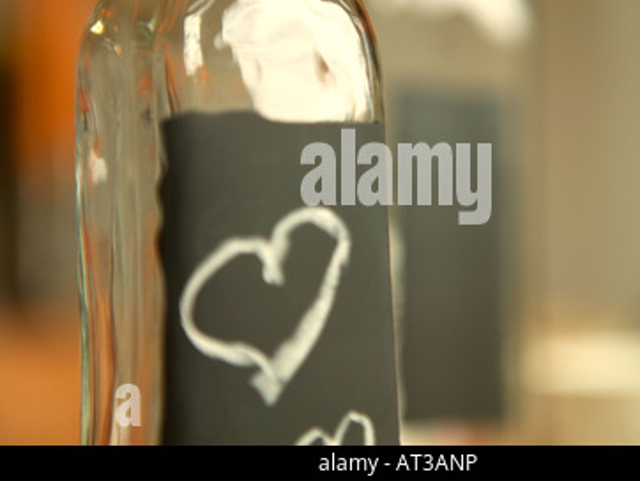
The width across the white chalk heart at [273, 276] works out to 4.7 cm.
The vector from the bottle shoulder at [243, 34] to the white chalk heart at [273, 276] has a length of 6.5 cm.
